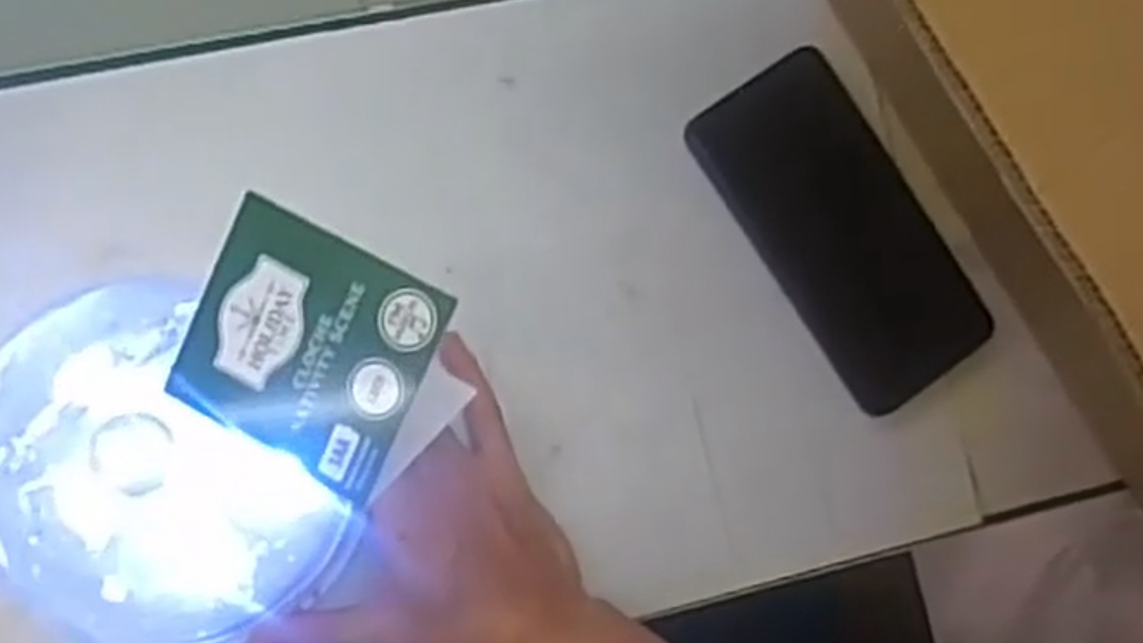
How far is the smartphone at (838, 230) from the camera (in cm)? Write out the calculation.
Opposite edges: (744, 84), (939, 379)
Actual size across the view ≈ 16.9 cm
Apparent size = sqrt((939 - 744)^2 + (379 - 84)^2) = 354 px
Focal length ≈ 1220 px
Depth = focal length * actual size / apparent size = 1220 * 16.9 / 354 = 58.2 cm
